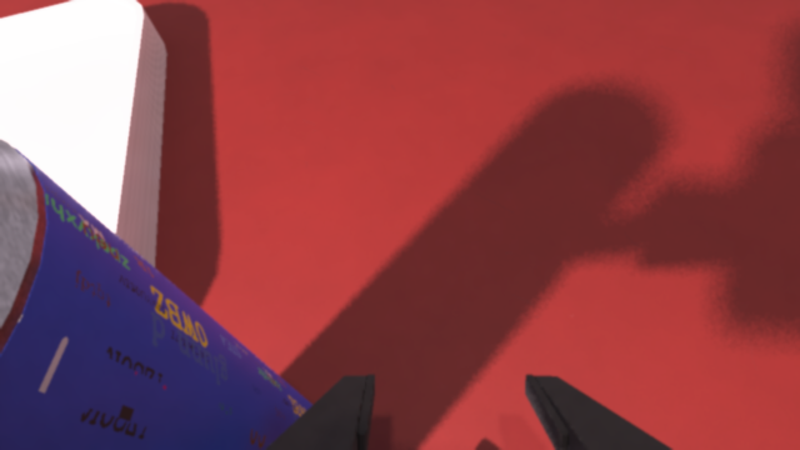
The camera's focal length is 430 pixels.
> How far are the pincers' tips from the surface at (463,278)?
8.2 cm.
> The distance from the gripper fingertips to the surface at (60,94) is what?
32.1 cm.
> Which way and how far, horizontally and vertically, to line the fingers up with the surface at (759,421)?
Right 10.1 cm; down 3.1 cm.
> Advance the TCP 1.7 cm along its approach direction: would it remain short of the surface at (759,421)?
Yes.
